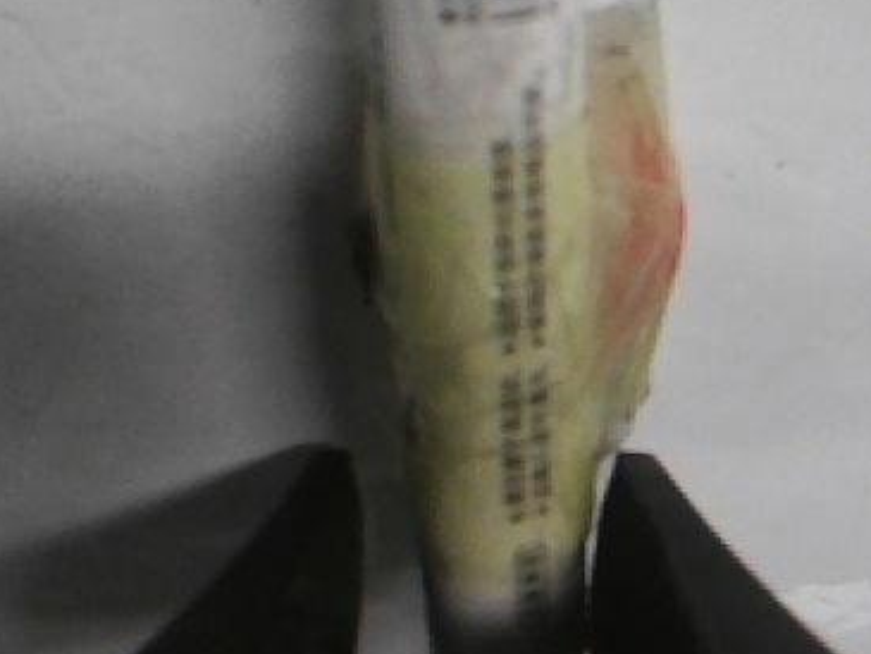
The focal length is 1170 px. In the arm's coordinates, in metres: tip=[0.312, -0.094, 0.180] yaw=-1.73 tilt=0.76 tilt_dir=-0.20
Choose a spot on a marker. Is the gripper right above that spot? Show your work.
Marker: pixel (519, 299)
Spot straight below the gripper: (479, 537)
Error right in the picture ~ 0.000 m
Error up in the picture ~ 0.013 m
Picture right, in the arm's axes = (cos(yaw), sin(yaw)) = (cos(-1.73), sin(-1.73)) = (-0.159, -0.987)
Picture up, in the arm's axes = (-sin(yaw), cos(yaw)) = (0.987, -0.159)
Move = error right * picture right + error up * picture up = 0.000 * (-0.159, -0.987) + 0.013 * (0.987, -0.159) = (0.013, -0.002) m
New position = tip + move = (0.312, -0.094) + (0.013, -0.002) = (0.325, -0.096) m
Length of the move = sqrt(0.013**2 + (-0.002)**2) = 0.013 m
Lined up (within 0.02 m)? 0.013 < 0.02, so yes
